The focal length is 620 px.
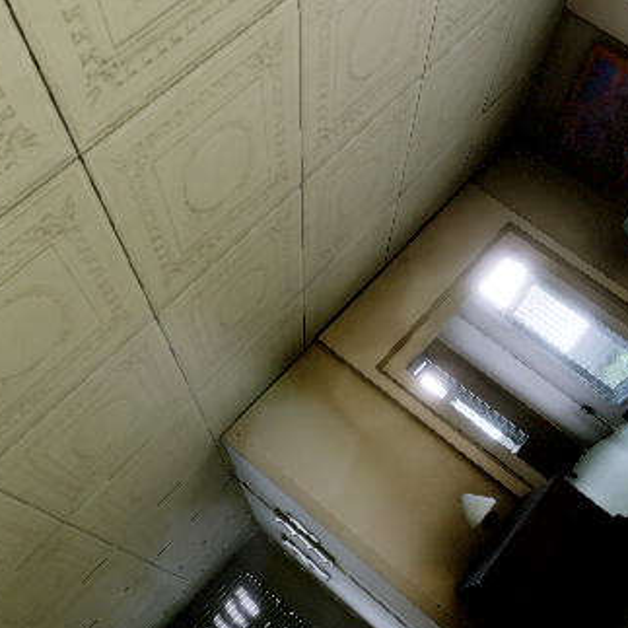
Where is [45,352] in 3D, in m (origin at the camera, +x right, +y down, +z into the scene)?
(-1.02, 0.17, 2.43)

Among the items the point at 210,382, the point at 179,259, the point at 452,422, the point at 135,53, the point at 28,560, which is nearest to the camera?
the point at 135,53

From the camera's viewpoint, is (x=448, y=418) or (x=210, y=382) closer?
(x=210, y=382)

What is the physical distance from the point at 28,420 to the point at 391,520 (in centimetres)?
262

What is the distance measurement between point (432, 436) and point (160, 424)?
6.70 ft

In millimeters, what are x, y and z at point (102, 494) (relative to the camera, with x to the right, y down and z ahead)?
(-1231, 1070, 3556)

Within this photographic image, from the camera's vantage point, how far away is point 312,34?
262 centimetres

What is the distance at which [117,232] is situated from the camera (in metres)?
2.37

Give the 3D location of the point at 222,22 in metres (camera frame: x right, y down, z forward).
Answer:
(-0.29, -0.91, 2.20)

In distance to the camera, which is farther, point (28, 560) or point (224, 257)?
point (28, 560)

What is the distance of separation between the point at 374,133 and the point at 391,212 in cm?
107

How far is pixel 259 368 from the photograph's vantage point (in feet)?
14.3

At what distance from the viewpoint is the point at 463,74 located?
4.12 m

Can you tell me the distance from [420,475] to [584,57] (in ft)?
11.3

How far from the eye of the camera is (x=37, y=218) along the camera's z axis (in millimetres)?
2036

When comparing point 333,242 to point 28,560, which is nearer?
point 28,560

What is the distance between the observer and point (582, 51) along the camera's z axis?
505 centimetres

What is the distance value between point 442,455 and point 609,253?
240 centimetres

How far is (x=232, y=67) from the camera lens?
7.74 feet

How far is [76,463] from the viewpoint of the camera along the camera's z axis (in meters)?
3.11

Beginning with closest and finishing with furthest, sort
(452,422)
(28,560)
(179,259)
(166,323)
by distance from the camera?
1. (179,259)
2. (166,323)
3. (28,560)
4. (452,422)

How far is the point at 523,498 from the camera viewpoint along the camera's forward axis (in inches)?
169

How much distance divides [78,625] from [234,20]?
4.41m
